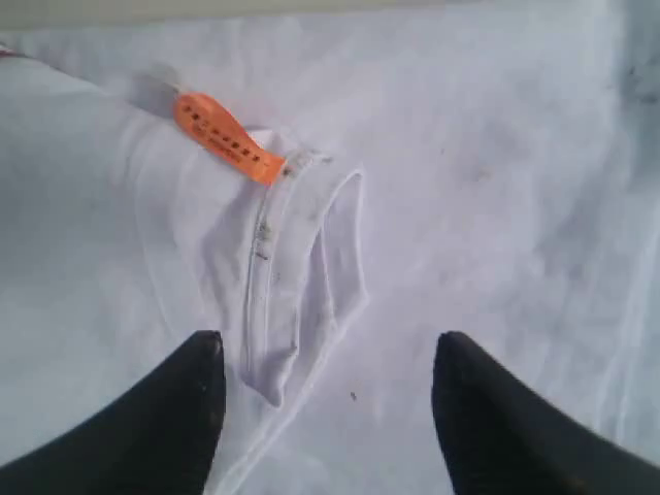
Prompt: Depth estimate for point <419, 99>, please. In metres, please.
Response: 0.220

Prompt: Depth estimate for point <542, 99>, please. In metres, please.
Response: 0.204

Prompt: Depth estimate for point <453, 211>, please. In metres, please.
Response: 0.215

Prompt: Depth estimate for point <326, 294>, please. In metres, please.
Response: 0.231

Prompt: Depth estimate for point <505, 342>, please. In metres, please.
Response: 0.210

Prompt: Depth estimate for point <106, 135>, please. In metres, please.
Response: 0.241

